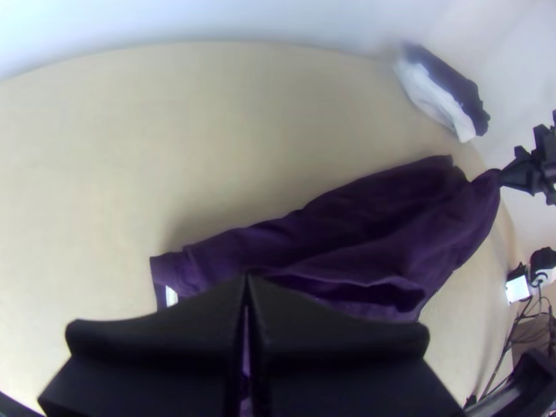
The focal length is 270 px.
the shirt at (357, 223)-pixel (106, 255) closer to camera ... pixel (106, 255)
which farther pixel (320, 120) or pixel (44, 252) ... pixel (320, 120)
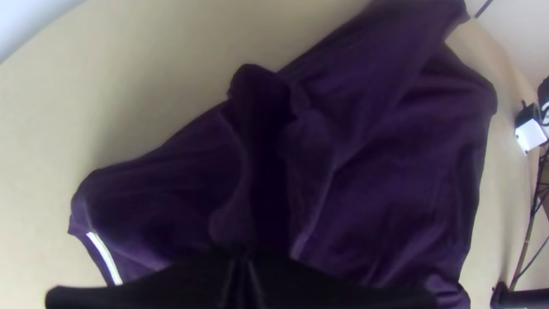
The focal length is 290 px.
pixel (375, 153)-the pale strip at (106, 257) closer to camera ... pale strip at (106, 257)
